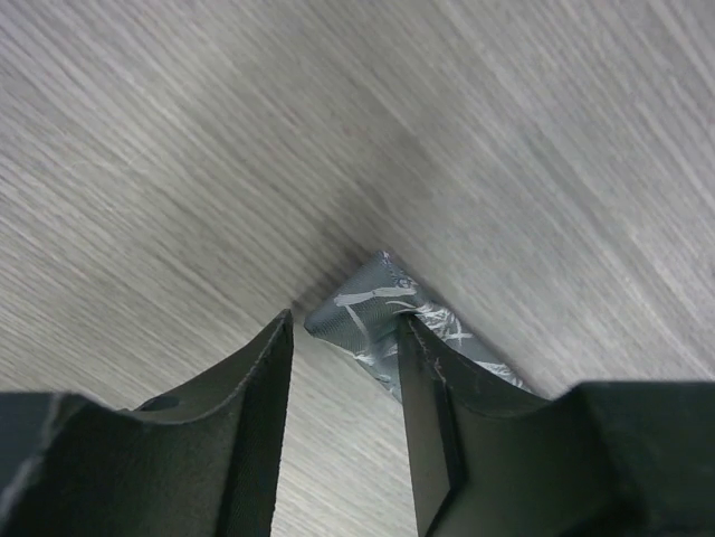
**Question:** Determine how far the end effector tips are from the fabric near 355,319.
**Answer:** 6 millimeters

